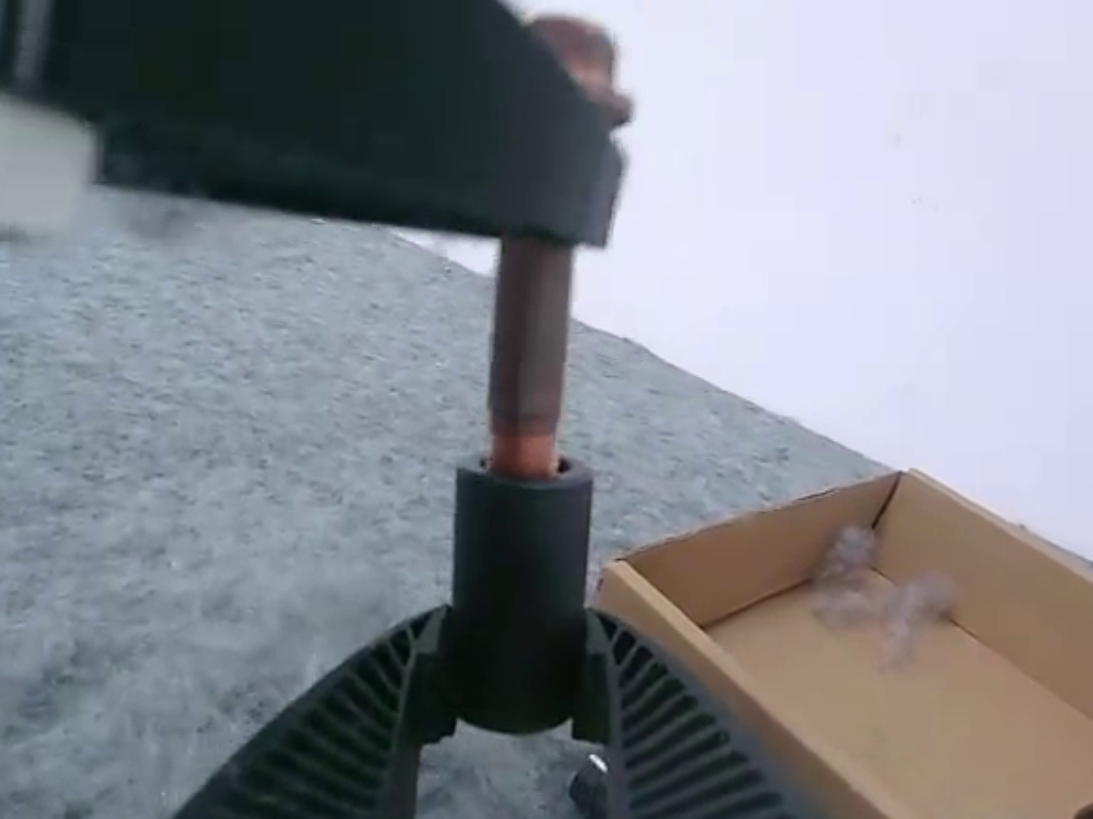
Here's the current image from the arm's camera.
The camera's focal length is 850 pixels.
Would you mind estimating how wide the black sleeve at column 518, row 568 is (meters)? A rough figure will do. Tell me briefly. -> The black sleeve at column 518, row 568 is roughly 0.02 meters across.
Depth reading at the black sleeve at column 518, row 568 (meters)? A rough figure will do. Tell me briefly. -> The black sleeve at column 518, row 568 has a depth from the camera of 0.11 meters.
